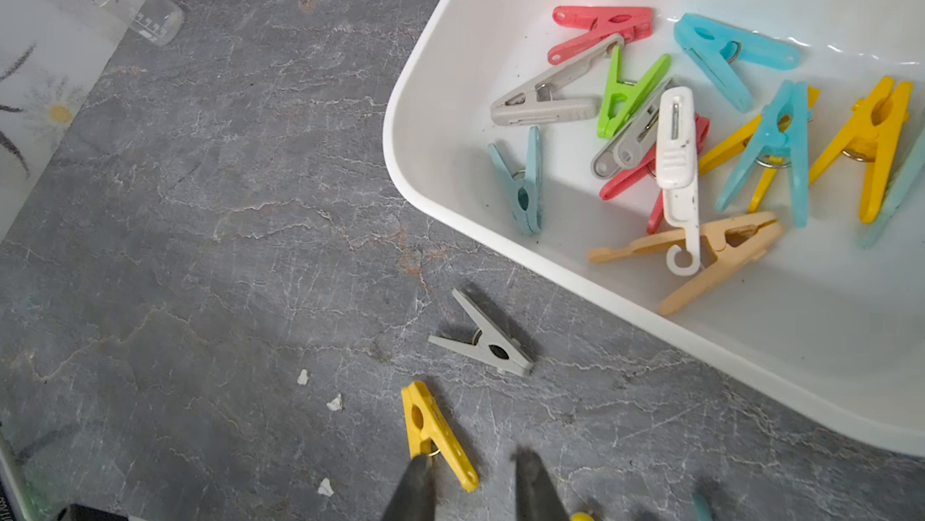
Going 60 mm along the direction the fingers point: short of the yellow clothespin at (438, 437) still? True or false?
True.
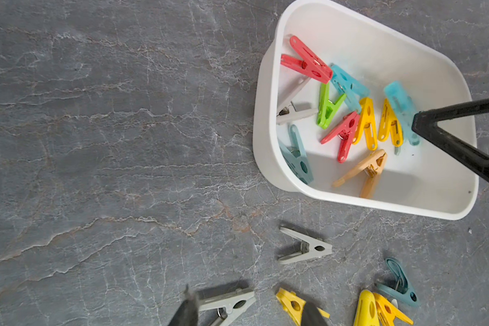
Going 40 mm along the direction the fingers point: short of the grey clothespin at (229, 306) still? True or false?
True.
